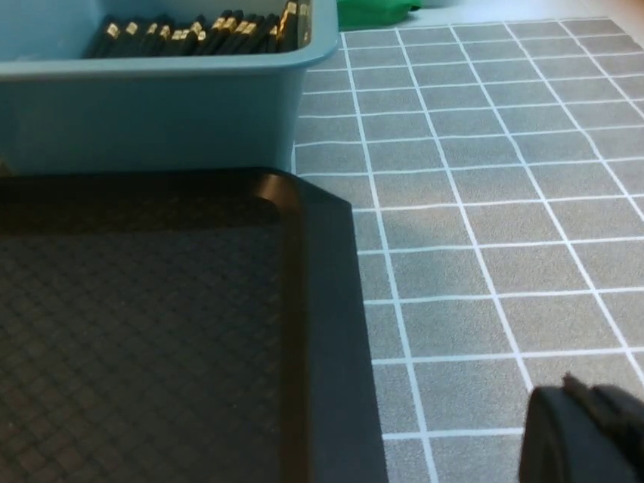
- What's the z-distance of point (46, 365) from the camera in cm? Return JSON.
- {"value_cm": 29.3}
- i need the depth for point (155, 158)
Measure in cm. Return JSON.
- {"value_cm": 39.8}
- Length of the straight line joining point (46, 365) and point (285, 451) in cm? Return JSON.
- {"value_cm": 11.3}
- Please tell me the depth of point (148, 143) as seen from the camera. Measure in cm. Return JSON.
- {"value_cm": 38.8}
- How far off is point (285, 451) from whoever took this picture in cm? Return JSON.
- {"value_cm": 25.5}
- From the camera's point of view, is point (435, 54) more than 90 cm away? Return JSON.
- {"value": false}
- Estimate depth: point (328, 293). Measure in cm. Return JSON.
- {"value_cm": 28.1}
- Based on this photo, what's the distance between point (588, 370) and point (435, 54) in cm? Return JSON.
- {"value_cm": 32.7}
